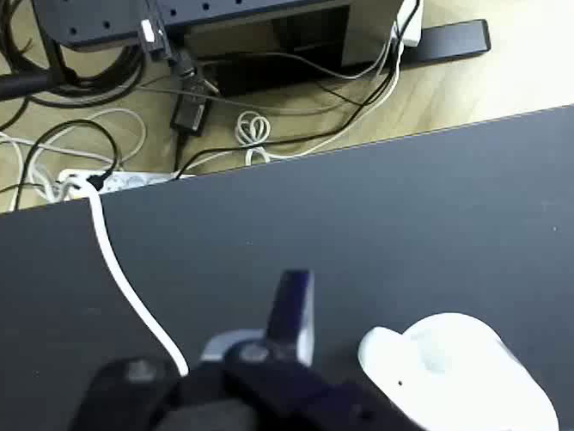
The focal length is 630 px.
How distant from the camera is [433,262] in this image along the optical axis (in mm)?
663

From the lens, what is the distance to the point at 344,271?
669mm

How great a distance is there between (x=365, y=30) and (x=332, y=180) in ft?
1.74

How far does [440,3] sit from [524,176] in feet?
2.69

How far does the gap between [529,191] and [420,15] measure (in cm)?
71.4

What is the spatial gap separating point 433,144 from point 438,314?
7.22 inches

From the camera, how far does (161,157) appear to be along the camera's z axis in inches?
55.91

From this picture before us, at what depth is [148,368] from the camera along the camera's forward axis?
0.365 feet

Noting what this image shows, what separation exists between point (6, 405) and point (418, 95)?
99.5 cm

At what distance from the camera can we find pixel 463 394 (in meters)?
0.48

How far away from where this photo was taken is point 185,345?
2.241 feet

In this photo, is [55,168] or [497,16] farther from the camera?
[55,168]

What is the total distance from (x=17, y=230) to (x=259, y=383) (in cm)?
63.7

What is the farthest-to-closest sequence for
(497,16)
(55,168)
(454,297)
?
(55,168)
(497,16)
(454,297)

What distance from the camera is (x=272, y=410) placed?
100mm

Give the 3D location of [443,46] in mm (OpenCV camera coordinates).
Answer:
(337, -362, 1330)

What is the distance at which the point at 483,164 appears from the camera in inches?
25.76

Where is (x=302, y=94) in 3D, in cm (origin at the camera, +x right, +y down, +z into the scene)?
(3.5, -26.2, 137.8)

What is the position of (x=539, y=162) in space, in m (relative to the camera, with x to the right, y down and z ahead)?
(0.271, -0.058, 0.651)

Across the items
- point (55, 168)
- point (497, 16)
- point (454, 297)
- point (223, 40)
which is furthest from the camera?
point (55, 168)

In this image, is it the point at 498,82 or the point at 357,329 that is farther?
the point at 498,82

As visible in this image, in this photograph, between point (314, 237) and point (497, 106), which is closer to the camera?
point (314, 237)

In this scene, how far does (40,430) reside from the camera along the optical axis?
2.290ft
